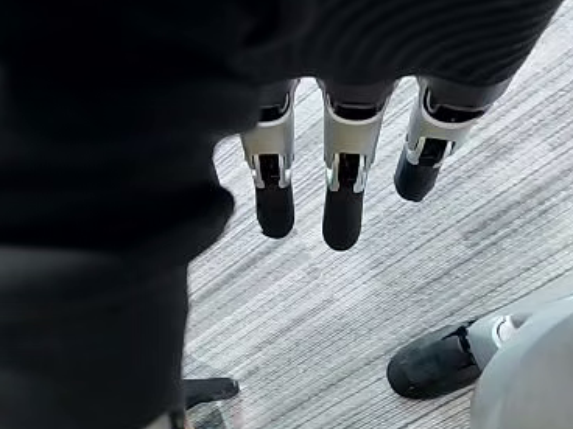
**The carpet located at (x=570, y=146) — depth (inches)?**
20.4in

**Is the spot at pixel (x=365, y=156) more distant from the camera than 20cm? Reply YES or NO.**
NO

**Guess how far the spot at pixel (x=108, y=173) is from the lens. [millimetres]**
49mm

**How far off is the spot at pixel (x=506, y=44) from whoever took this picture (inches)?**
3.1in

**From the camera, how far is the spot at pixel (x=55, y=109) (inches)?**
1.7in

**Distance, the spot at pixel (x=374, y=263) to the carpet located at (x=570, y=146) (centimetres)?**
25.5cm

